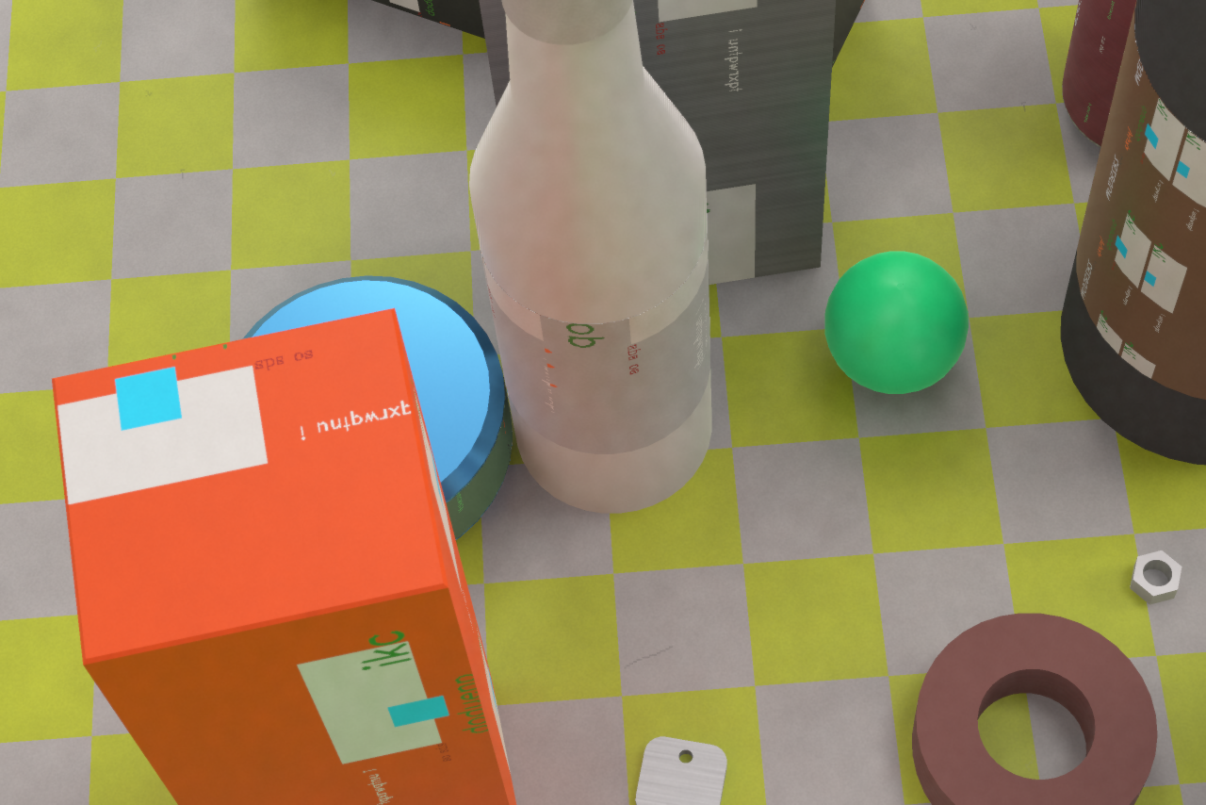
Tell me whether the box located at [278, 574] is closer to the camera than the ball located at [896, 322]. Write 1 for yes and 0 for no.
Answer: 1
I'd like the distance from the camera to the nut located at [1162, 566].
Answer: 68.3 centimetres
From where the camera stands, is the point at [891, 33] or the point at [435, 733] closer?
Answer: the point at [435, 733]
